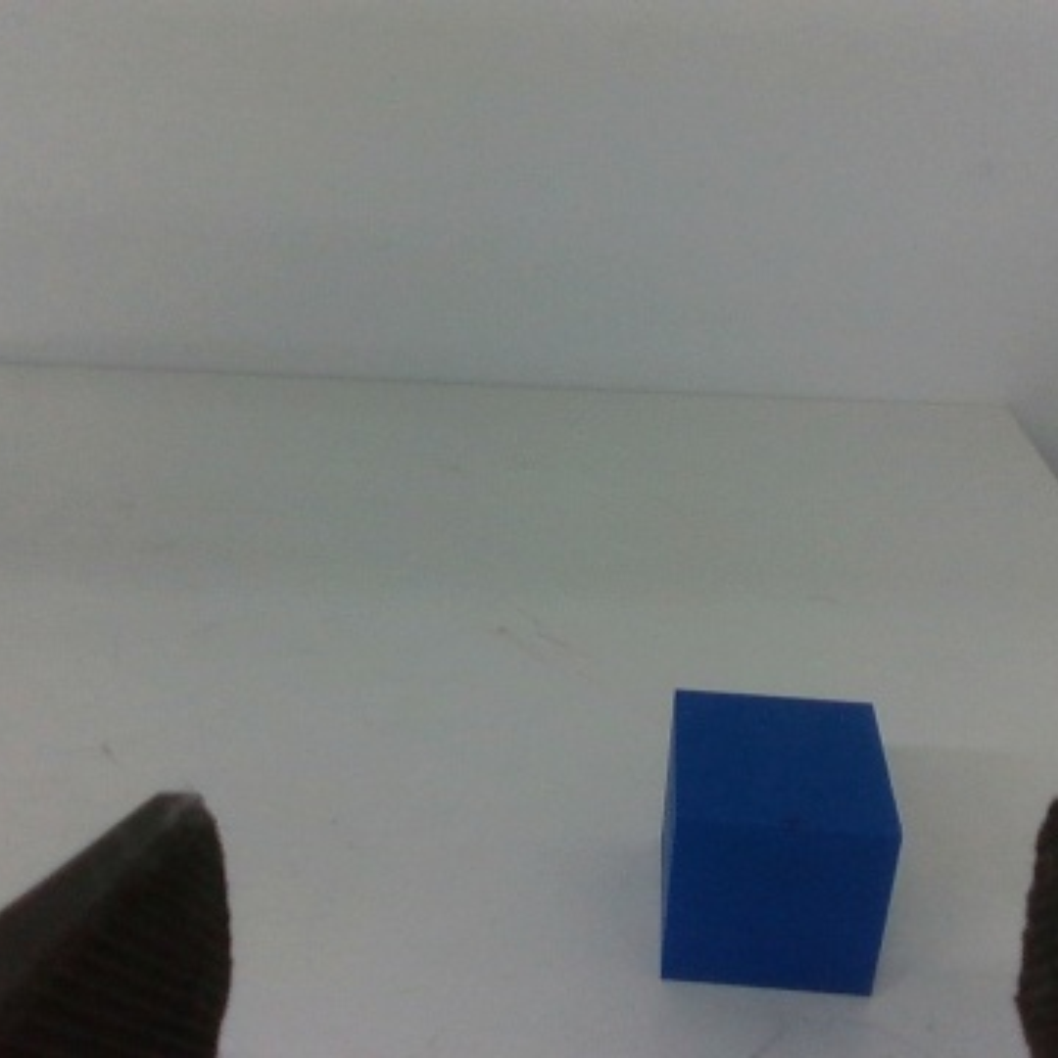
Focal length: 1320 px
A grasp on the blue cube at [780, 839] requires a jaw opening of about 5.1 cm.
In this image, the depth of the blue cube at [780, 839] is roughly 28.6 cm.
